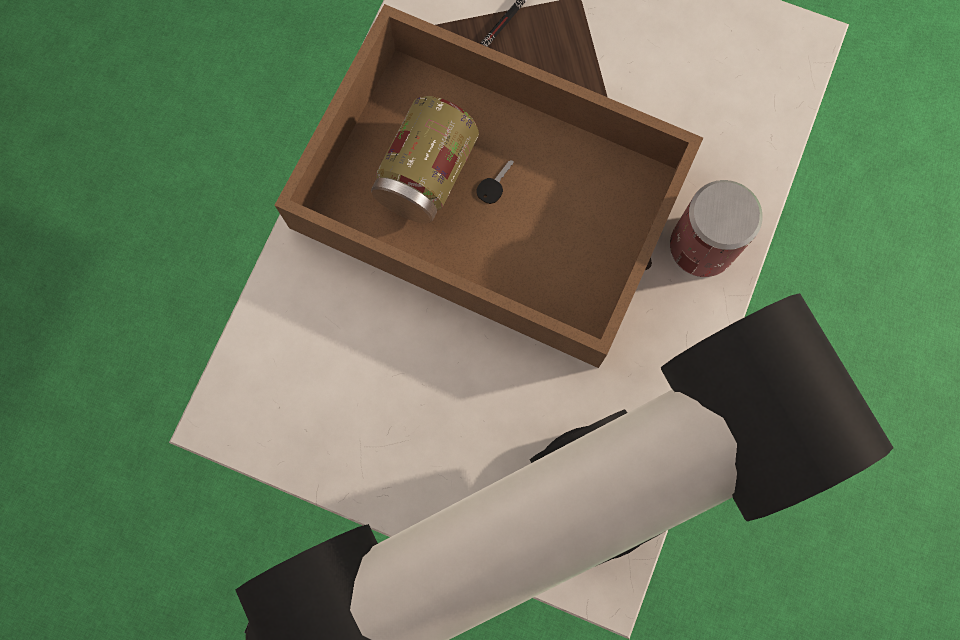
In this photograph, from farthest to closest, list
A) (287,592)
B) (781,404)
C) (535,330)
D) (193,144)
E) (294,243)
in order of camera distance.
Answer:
1. (193,144)
2. (294,243)
3. (535,330)
4. (287,592)
5. (781,404)

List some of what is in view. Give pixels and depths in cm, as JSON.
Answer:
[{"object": "key", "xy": [492, 186], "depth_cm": 105.3}, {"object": "jar", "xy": [425, 159], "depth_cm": 98.0}]

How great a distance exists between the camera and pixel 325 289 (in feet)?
3.39

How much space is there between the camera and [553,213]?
104.9 centimetres

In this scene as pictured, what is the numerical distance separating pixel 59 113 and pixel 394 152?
1.32 m

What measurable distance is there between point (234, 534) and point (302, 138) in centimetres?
82.9

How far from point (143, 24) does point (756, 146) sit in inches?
59.53

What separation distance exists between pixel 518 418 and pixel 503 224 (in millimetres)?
219

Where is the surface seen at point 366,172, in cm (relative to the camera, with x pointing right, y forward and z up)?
(-13.0, 106.2, 16.8)

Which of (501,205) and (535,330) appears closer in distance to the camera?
(535,330)

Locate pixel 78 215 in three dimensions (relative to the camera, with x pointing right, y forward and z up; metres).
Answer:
(-0.841, 1.948, 0.219)

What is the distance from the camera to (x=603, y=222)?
3.431 ft

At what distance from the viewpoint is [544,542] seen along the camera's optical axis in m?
0.59

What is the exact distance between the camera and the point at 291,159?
1973mm

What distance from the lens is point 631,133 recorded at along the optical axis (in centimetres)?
102.8

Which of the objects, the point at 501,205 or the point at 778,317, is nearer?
the point at 778,317

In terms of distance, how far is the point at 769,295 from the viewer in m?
1.90

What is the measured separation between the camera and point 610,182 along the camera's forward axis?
1057 millimetres
